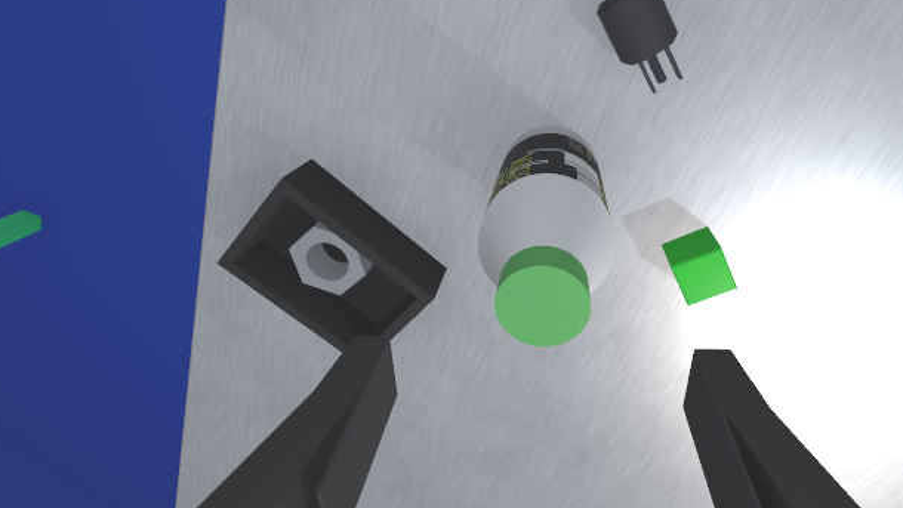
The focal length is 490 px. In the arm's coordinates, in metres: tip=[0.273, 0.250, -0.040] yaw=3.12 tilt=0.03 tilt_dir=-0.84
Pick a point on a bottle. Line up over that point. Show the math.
Bottle: pixel (546, 236)
Spot straight below the gripper: (545, 268)
Offset right in the picture ≈ 0.001 m
Offset up in the picture ≈ 0.002 m
Picture right, in the arm's axes = (cos(yaw), sin(yaw)) = (cos(3.12), sin(3.12)) = (-1.000, 0.022)
Picture up, in the arm's axes = (-sin(yaw), cos(yaw)) = (-0.022, -1.000)
Move = offset right × picture right + offset up × picture up = 0.001 × (-1.000, 0.022) + 0.002 × (-0.022, -1.000) = (-0.001, -0.002) m
New position = tip + move = (0.273, 0.250) + (-0.001, -0.002) = (0.272, 0.248) m
Distance to move = √((-0.001)² + (-0.002)²) = 0.002 m
Lined up already (within 0.02 m)? 0.002 < 0.02, so yes
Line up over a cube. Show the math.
Cube: pixel (699, 265)
Spot straight below the gripper: (545, 268)
Offset right in the picture ≈ 0.079 m
Offset up in the picture ≈ -0.052 m
Picture right, in the arm's axes = (cos(yaw), sin(yaw)) = (cos(3.12), sin(3.12)) = (-1.000, 0.022)
Picture up, in the arm's axes = (-sin(yaw), cos(yaw)) = (-0.022, -1.000)
Move = offset right × picture right + offset up × picture up = 0.079 × (-1.000, 0.022) + (-0.052) × (-0.022, -1.000) = (-0.078, 0.054) m
New position = tip + move = (0.273, 0.250) + (-0.078, 0.054) = (0.195, 0.304) m
Distance to move = √((-0.078)² + 0.054²) = 0.095 m
Lined up already (within 0.02 m)? 0.095 ≥ 0.02, so no
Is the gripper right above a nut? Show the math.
Nut: pixel (326, 267)
Spot straight below the gripper: (545, 268)
Offset right in the picture ≈ -0.129 m
Offset up in the picture ≈ -0.072 m
Picture right, in the arm's axes = (cos(yaw), sin(yaw)) = (cos(3.12), sin(3.12)) = (-1.000, 0.022)
Picture up, in the arm's axes = (-sin(yaw), cos(yaw)) = (-0.022, -1.000)
Move = offset right × picture right + offset up × picture up = -0.129 × (-1.000, 0.022) + (-0.072) × (-0.022, -1.000) = (0.131, 0.069) m
New position = tip + move = (0.273, 0.250) + (0.131, 0.069) = (0.404, 0.319) m
Distance to move = √(0.131² + 0.069²) = 0.148 m
Lined up (within 0.02 m)? 0.148 ≥ 0.02, so no
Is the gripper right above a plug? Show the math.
Plug: pixel (640, 27)
Spot straight below the gripper: (545, 268)
Offset right in the picture ≈ 0.036 m
Offset up in the picture ≈ 0.064 m
Picture right, in the arm's axes = (cos(yaw), sin(yaw)) = (cos(3.12), sin(3.12)) = (-1.000, 0.022)
Picture up, in the arm's axes = (-sin(yaw), cos(yaw)) = (-0.022, -1.000)
Move = offset right × picture right + offset up × picture up = 0.036 × (-1.000, 0.022) + 0.064 × (-0.022, -1.000) = (-0.037, -0.063) m
New position = tip + move = (0.273, 0.250) + (-0.037, -0.063) = (0.236, 0.187) m
Distance to move = √((-0.037)² + (-0.063)²) = 0.073 m
Lined up (within 0.02 m)? 0.073 ≥ 0.02, so no
